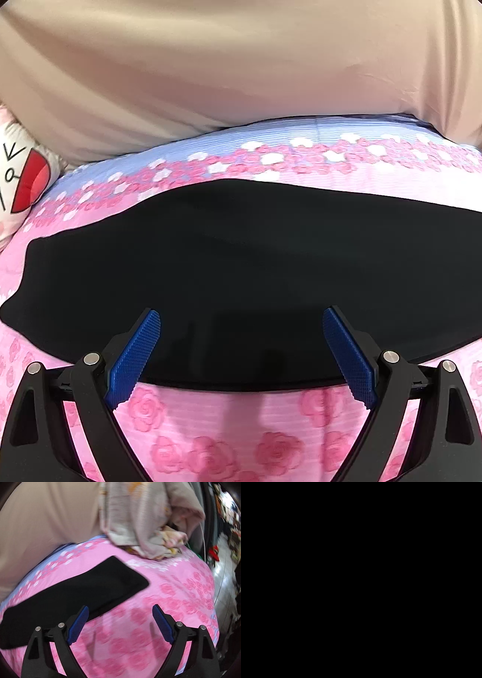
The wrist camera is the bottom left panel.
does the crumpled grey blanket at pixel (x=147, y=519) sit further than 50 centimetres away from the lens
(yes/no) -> No.
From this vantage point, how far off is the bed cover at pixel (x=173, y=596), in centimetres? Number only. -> 15.5
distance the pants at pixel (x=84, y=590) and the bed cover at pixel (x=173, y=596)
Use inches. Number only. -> 7.5
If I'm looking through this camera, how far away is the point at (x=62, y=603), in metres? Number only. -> 0.186
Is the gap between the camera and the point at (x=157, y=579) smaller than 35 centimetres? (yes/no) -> Yes.
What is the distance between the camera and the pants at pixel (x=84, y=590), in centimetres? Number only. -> 20.2
